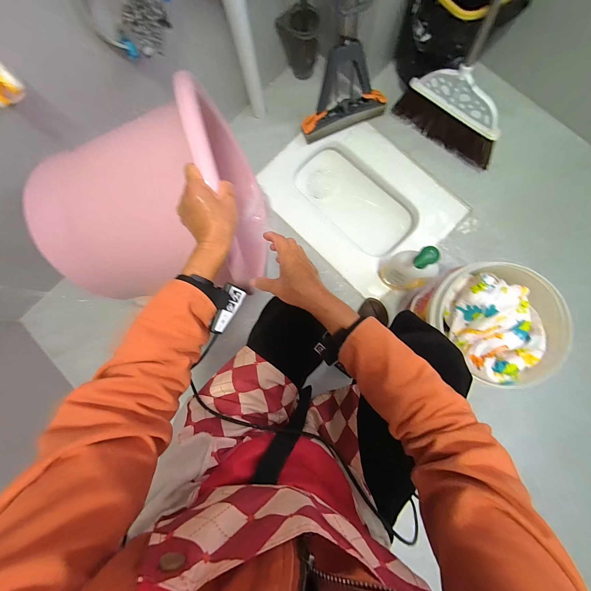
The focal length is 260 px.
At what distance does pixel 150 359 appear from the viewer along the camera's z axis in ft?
0.851

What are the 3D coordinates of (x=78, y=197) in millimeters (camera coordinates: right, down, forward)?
(-477, -216, 565)

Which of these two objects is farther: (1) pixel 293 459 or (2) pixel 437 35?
(2) pixel 437 35

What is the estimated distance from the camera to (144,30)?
53.2 centimetres

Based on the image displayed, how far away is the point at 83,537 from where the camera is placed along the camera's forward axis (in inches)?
6.16

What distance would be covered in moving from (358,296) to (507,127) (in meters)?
0.783

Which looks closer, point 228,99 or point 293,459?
point 293,459

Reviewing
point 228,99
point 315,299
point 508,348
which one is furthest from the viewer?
point 228,99

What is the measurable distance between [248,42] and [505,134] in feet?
2.911

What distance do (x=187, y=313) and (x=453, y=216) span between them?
2.878ft

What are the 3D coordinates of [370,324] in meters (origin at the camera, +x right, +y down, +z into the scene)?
(0.091, 0.035, 0.309)

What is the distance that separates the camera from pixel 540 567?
16.7 centimetres

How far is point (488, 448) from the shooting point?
0.234 metres

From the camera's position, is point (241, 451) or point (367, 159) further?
point (367, 159)

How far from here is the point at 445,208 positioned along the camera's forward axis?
829 millimetres

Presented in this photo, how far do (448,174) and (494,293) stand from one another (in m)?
0.500

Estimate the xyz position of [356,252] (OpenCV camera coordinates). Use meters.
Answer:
(0.208, -0.148, 0.882)

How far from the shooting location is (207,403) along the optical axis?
400 millimetres

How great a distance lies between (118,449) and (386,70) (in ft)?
3.944

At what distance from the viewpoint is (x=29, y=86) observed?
1.726 feet

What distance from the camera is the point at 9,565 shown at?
0.132 meters

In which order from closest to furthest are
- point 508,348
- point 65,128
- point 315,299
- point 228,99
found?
point 315,299
point 508,348
point 65,128
point 228,99

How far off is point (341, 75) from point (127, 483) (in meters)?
1.013
